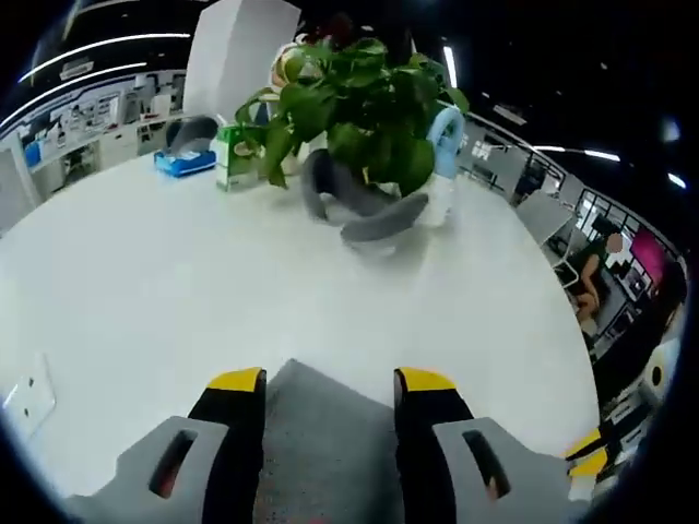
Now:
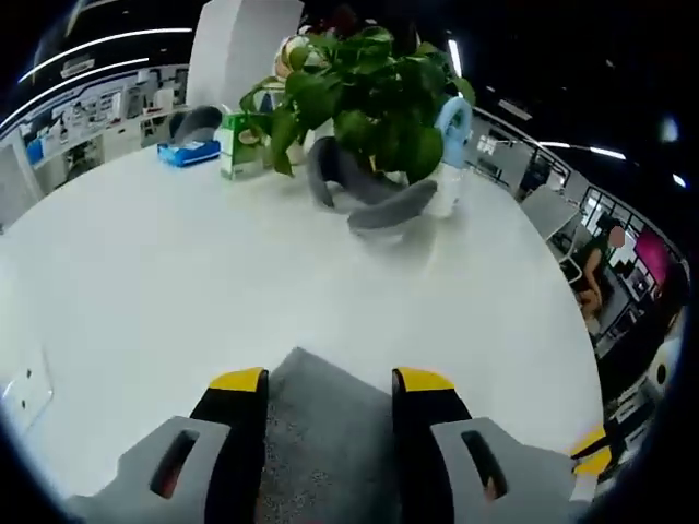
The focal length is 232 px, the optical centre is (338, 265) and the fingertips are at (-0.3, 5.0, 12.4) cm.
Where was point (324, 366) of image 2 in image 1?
[319, 378]
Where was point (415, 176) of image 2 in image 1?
[407, 189]
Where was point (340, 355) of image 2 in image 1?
[335, 366]
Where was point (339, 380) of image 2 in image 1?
[334, 391]
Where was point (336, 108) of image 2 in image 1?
[330, 121]
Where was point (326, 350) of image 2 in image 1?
[321, 362]
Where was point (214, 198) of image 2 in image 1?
[210, 209]
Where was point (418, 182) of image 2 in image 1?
[410, 195]
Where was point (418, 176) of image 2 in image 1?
[410, 188]
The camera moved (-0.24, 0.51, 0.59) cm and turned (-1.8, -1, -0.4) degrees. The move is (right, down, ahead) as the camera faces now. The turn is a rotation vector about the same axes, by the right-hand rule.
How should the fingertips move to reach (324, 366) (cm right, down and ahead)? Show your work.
In image 1: (319, 378)
Lens distortion: small
Without the rotation = (319, 378) rotated by (1.8, 1, 0.4) degrees = (323, 369)
Parallax in y = 369 - 366 = 3 px, too small to triangulate
Depth by eye ≈ 13.9 cm
Right of the camera ≈ -0.9 cm
Down from the camera ≈ 6.5 cm
From the fingertips = (right, down, depth) - fingertips = (-0.9, 6.5, 13.9) - (-0.3, 5.0, 12.4) = (-0.6, 1.5, 1.5) cm
Between the fingers? maybe
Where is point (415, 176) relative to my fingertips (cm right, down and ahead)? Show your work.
In image 1: (407, 189)
Lens distortion: small
Without the rotation = (407, 189) rotated by (1.8, 1, 0.4) degrees = (413, 181)
Parallax in y = 181 - 176 = 5 px, too small to triangulate
Depth by eye ≈ 25.9 cm
Right of the camera ≈ 9.5 cm
Down from the camera ≈ -11.0 cm
From the fingertips = (right, down, depth) - fingertips = (9.5, -11.0, 25.9) - (-0.3, 5.0, 12.4) = (9.8, -16.0, 13.5) cm
Between the fingers? no
